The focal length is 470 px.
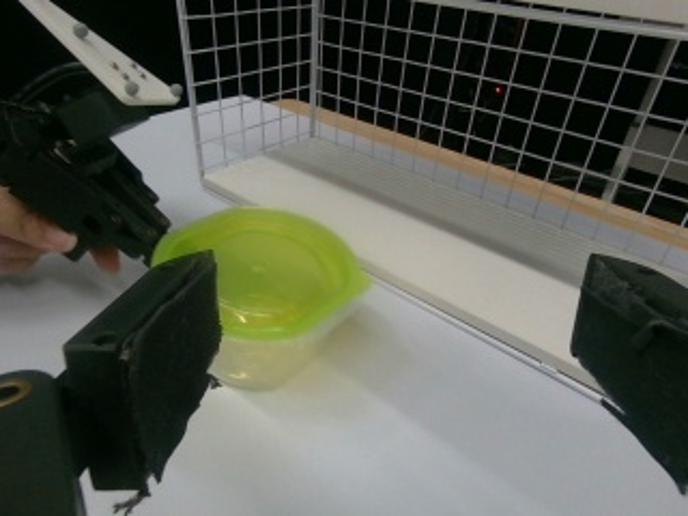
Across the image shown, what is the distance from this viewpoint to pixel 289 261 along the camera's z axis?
10.36 inches

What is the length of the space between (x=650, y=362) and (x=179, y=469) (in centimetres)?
20.7

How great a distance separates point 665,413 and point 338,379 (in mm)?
207

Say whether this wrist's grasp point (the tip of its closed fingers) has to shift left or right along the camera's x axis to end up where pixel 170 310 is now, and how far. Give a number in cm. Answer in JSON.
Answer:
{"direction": "left", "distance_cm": 3.8}

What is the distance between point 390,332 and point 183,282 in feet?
0.755

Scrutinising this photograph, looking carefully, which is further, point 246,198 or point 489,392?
point 246,198

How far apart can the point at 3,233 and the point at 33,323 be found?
5.8cm

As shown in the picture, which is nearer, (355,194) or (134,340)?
(134,340)

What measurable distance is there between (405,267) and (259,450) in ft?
0.537

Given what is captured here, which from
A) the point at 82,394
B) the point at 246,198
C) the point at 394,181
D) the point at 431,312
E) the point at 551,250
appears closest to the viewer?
the point at 82,394

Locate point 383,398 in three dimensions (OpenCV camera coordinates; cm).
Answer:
(2.2, 7.8, 25.8)

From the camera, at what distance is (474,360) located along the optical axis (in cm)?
28.5

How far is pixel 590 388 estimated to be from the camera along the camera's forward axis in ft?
0.875

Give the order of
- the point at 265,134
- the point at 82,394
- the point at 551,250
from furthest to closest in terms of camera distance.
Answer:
the point at 265,134 → the point at 551,250 → the point at 82,394

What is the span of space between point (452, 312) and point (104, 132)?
235 millimetres

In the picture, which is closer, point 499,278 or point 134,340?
point 134,340

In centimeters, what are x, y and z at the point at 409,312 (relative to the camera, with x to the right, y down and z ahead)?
(4.5, 3.7, 31.8)

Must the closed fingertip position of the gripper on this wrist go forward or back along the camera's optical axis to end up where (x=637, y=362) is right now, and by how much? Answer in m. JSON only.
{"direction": "back", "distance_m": 0.034}

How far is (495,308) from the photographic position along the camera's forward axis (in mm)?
304

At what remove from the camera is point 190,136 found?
0.555 m

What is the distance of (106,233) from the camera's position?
261mm

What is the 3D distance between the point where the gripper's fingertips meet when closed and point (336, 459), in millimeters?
146

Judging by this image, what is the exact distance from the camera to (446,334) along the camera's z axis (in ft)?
0.994

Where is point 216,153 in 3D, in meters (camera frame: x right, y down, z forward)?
(-0.141, -0.115, 0.517)

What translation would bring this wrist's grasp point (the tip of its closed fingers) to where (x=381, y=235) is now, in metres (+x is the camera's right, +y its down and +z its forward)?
(0.020, -0.026, 0.259)

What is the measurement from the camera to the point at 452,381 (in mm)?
271

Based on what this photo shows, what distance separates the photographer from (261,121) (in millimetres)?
612
